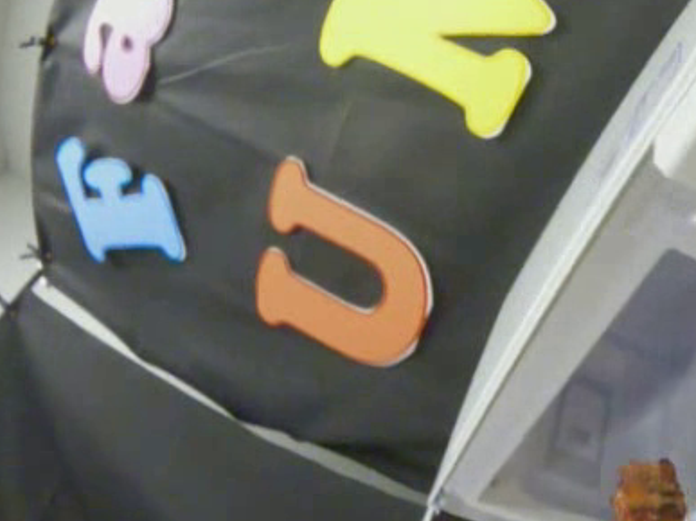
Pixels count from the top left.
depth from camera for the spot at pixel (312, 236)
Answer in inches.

35.0 in

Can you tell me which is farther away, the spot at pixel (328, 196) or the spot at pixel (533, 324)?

the spot at pixel (328, 196)

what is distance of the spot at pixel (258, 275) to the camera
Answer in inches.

39.1 in

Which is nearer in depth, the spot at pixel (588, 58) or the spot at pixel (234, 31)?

the spot at pixel (588, 58)

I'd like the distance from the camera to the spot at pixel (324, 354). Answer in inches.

40.0 in

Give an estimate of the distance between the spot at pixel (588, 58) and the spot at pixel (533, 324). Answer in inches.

17.5 in

